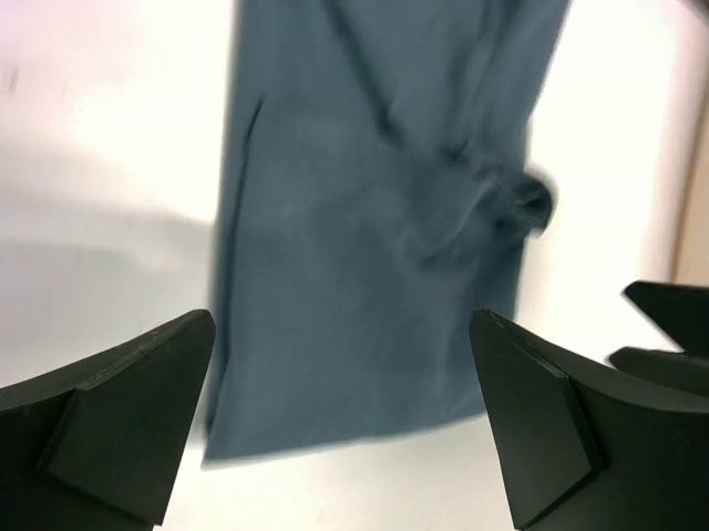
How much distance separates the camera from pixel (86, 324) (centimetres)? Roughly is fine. 20
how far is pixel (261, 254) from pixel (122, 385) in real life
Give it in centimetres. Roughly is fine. 14
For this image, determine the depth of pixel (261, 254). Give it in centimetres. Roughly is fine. 24
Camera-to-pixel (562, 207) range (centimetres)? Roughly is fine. 37
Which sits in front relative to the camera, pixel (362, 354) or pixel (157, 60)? pixel (157, 60)
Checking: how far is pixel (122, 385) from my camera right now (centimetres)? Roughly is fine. 9
